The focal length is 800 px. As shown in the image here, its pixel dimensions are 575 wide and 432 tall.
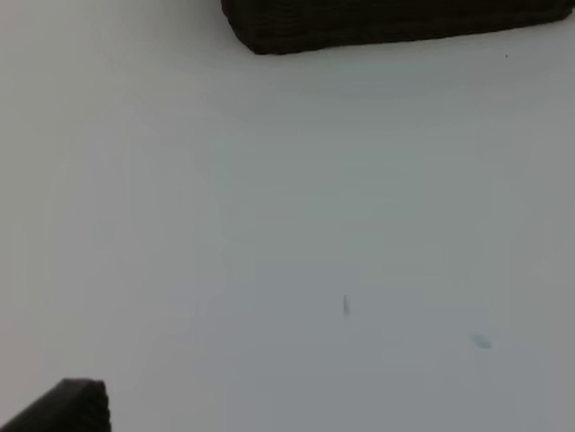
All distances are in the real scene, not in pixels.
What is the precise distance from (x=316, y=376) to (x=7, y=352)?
0.154m

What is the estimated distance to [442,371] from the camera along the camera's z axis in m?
0.402

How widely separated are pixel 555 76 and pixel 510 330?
8.05 inches

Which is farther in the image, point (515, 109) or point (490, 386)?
point (515, 109)

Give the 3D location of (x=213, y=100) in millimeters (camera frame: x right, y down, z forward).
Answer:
(-48, -74, 522)

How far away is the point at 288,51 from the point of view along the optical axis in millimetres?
545

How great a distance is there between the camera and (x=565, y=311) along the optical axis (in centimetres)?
42.1

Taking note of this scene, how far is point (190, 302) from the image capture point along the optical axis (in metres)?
0.432

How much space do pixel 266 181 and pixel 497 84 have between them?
0.173 m

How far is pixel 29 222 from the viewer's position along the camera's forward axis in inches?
18.30

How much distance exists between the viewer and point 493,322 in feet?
1.373

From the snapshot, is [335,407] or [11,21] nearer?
[335,407]

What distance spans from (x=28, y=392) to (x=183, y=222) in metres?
0.121

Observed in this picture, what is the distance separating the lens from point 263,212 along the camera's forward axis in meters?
0.467

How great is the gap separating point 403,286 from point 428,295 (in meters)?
0.015

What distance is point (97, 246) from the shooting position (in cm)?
45.4

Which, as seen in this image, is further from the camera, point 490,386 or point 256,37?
point 256,37

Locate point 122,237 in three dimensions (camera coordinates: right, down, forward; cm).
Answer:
(-9.1, 1.2, 45.8)

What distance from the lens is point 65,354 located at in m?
0.415

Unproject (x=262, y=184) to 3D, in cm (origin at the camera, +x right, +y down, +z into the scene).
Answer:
(-1.5, -1.9, 48.0)

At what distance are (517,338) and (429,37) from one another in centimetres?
23.5
